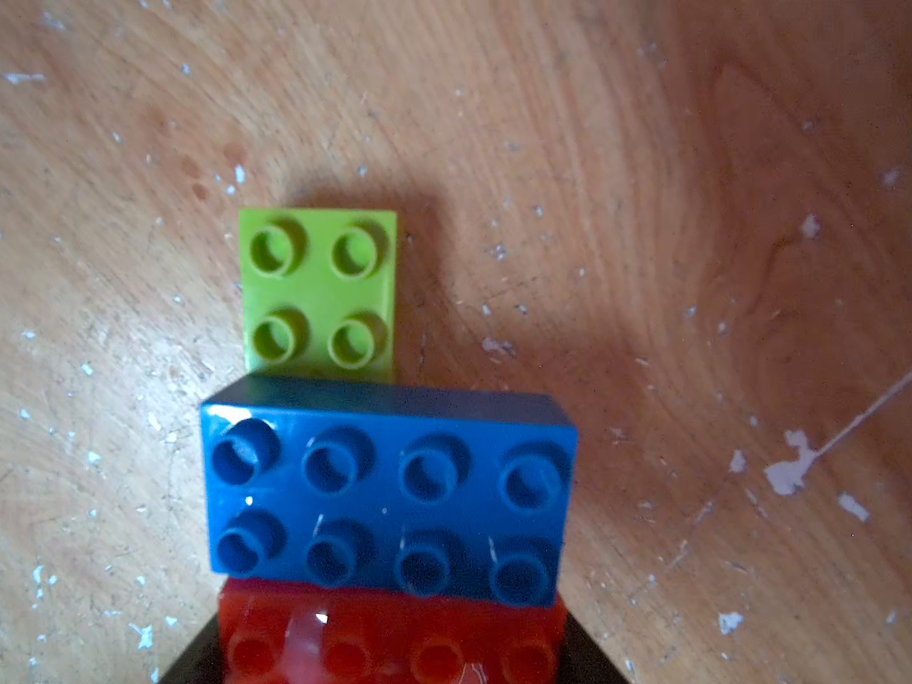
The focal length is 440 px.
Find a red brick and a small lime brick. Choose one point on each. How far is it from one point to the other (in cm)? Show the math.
Red brick: pixel (389, 677), depth ≈ 8.0 cm
Small lime brick: pixel (318, 291), depth ≈ 8.8 cm
Gap in the image plane ≈ 6.8 cm
Depth gap = 8.8 - 8.0 = 0.8 cm
Straight-line distance = √(gap in the image plane² + depth gap²) = √(6.8² + 0.8²) = 6.8 cm
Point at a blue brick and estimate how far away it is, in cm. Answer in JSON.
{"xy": [389, 489], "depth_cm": 7.5}
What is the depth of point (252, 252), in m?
0.09
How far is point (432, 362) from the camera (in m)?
0.11
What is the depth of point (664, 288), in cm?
10.8
